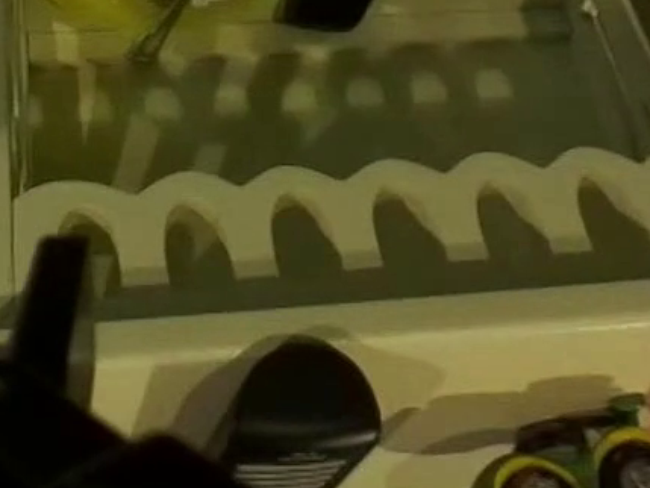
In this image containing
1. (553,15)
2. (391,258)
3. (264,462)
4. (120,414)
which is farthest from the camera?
(553,15)

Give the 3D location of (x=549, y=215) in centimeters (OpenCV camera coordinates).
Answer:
(8.3, -1.1, 43.0)

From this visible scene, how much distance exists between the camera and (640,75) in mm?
706

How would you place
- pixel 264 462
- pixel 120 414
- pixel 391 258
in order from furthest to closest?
pixel 391 258 → pixel 120 414 → pixel 264 462

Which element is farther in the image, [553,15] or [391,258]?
[553,15]

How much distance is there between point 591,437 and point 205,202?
0.172 metres

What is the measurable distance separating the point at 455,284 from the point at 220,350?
0.094m

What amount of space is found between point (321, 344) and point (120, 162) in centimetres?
36.0

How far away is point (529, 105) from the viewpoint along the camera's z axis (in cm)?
75.1

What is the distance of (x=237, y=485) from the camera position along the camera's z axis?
93 mm

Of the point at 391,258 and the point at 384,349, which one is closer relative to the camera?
the point at 384,349

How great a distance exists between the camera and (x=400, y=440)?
456 mm

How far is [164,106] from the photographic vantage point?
71.0 cm

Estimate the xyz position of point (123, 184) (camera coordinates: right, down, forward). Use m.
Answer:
(-0.125, -0.037, 0.677)

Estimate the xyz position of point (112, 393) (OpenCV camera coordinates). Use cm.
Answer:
(-7.0, 4.9, 36.6)

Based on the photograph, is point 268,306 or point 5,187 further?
point 5,187

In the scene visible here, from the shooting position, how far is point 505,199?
44.1 centimetres

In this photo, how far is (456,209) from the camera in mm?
424

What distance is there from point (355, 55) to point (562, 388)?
1.224 ft

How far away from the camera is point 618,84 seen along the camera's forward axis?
72.9 cm

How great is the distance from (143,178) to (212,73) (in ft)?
0.311

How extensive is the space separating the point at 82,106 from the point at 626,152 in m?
0.345

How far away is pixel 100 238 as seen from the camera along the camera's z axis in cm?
40.7
